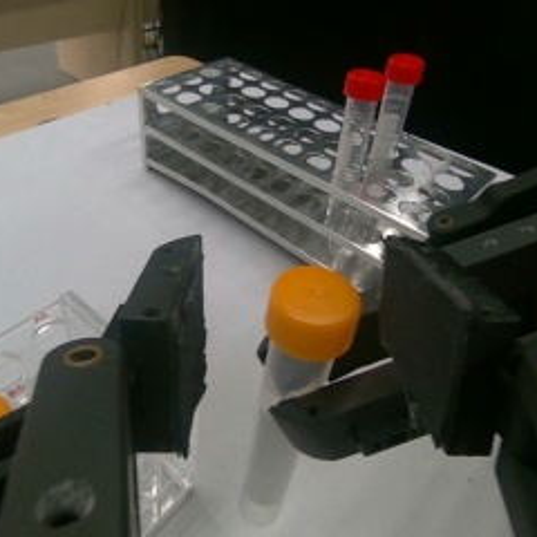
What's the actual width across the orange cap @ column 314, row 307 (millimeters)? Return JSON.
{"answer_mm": 19}

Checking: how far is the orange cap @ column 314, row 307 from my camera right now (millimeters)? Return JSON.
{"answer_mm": 106}

